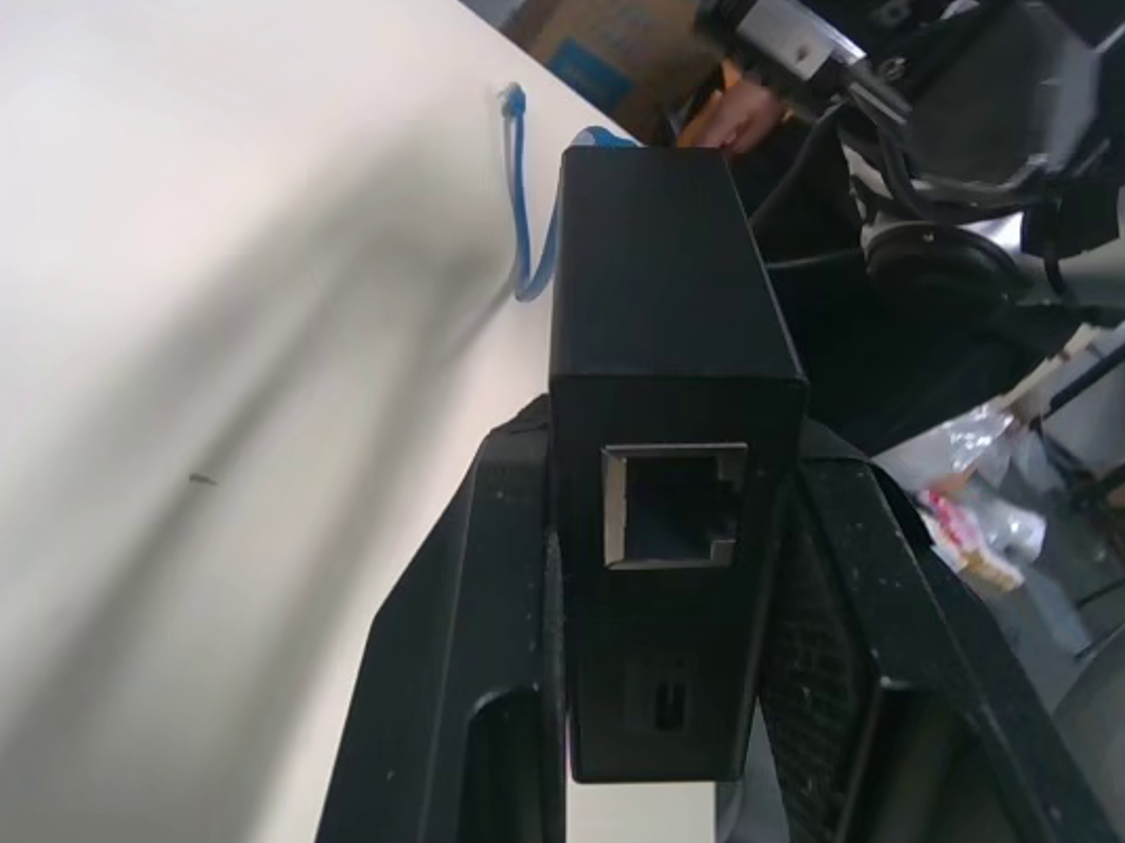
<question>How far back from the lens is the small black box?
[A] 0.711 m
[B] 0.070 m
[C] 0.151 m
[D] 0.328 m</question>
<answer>[B] 0.070 m</answer>
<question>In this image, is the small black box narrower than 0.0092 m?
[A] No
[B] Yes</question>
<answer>[A] No</answer>
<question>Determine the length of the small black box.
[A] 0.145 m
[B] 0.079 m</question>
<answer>[B] 0.079 m</answer>
